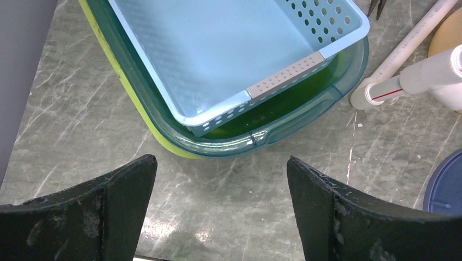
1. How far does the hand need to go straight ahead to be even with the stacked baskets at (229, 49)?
Something like 199 millimeters.
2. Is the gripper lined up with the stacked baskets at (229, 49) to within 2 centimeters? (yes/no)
No.
